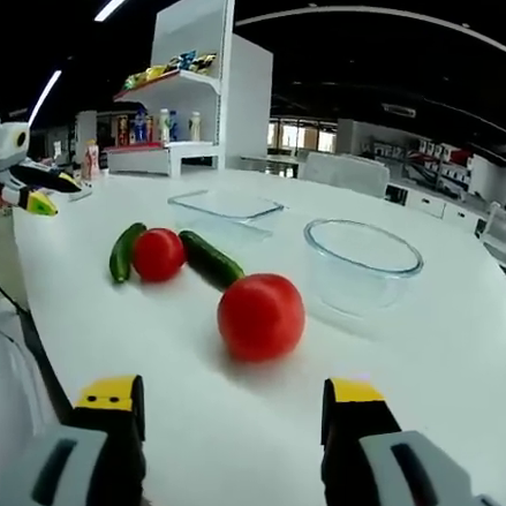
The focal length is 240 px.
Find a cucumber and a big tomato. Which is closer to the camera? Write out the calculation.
Cucumber: at (211, 259), depth: about 30.9 cm
Big tomato: at (261, 317), depth: about 17.2 cm
Compare the depths: 17.2 < 30.9
Closer: big tomato
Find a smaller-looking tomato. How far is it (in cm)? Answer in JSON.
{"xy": [158, 254], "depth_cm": 28.3}
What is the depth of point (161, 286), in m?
0.293
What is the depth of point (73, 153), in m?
4.850
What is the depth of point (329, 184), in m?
1.177
